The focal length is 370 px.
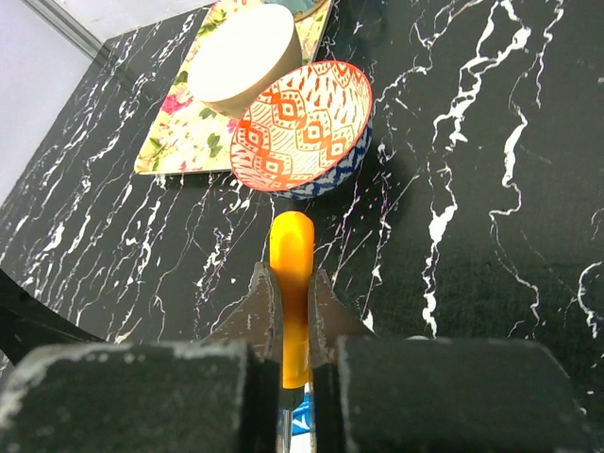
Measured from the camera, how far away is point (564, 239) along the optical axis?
0.677ft

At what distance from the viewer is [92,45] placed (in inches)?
28.98

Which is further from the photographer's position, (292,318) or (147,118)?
(147,118)

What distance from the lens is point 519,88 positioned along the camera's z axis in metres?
0.260

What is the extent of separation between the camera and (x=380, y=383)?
0.034m

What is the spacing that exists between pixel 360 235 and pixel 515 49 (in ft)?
0.601

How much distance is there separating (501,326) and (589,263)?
0.056 meters

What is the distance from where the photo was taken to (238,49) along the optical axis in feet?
1.100

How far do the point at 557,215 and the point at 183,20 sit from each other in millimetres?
615

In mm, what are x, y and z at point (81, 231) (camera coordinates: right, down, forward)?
(-281, 1, 460)

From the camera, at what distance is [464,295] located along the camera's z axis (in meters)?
0.219

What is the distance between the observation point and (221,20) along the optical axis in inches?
20.67

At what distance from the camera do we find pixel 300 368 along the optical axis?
0.463ft

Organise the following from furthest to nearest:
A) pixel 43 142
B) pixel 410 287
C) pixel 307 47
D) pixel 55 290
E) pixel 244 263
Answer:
1. pixel 43 142
2. pixel 55 290
3. pixel 307 47
4. pixel 244 263
5. pixel 410 287

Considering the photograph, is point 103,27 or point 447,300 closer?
point 447,300

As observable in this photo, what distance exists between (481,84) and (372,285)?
0.570ft

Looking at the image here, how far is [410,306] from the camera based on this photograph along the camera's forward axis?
0.232m

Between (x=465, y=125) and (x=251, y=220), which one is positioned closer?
(x=465, y=125)

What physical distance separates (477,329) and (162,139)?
0.405m

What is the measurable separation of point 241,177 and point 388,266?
123 mm

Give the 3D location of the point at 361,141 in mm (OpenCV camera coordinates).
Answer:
(37, -59, 242)

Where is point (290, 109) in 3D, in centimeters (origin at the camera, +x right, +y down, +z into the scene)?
(-1.3, -10.4, 31.8)

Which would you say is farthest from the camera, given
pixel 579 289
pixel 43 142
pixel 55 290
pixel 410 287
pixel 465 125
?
pixel 43 142
